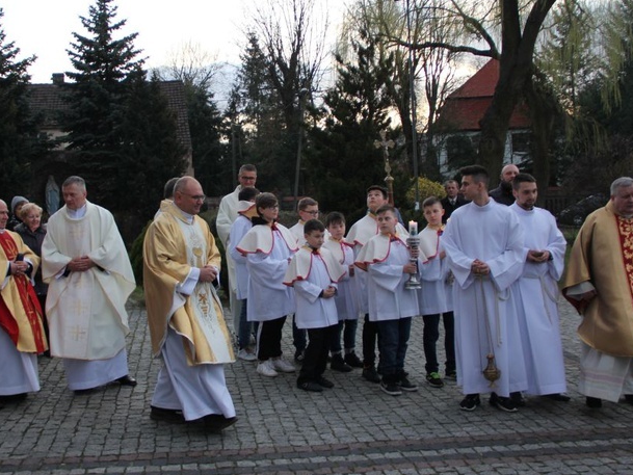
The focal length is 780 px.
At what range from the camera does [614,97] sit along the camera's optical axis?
1879 cm

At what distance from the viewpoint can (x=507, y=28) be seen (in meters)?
17.4

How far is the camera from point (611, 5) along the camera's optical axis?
16721mm

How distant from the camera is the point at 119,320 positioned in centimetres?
742

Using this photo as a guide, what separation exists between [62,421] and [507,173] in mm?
5164

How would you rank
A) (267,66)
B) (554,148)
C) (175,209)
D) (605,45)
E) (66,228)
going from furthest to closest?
(267,66) > (554,148) > (605,45) > (66,228) > (175,209)

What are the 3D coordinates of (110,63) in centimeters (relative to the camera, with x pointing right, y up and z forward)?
(-842, 710, 3182)

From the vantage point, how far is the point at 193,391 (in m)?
5.90

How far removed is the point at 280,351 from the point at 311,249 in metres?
1.37

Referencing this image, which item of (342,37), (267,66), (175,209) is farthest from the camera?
(267,66)

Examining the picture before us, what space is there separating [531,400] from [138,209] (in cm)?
2647

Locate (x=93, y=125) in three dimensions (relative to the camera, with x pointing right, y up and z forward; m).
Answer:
(-9.17, 4.61, 31.89)

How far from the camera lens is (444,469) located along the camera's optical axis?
5180 millimetres

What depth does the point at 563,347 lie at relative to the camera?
31.1ft

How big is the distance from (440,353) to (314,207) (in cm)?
240

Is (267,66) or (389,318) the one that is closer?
(389,318)

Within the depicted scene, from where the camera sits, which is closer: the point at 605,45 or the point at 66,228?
the point at 66,228

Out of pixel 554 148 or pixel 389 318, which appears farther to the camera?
pixel 554 148

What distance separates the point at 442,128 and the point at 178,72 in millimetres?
23607

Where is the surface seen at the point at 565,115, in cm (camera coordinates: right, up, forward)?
(625, 305, 1990)

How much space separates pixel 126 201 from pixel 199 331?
2643 cm

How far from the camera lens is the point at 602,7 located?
55.7 feet

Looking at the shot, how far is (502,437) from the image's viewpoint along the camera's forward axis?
584 cm
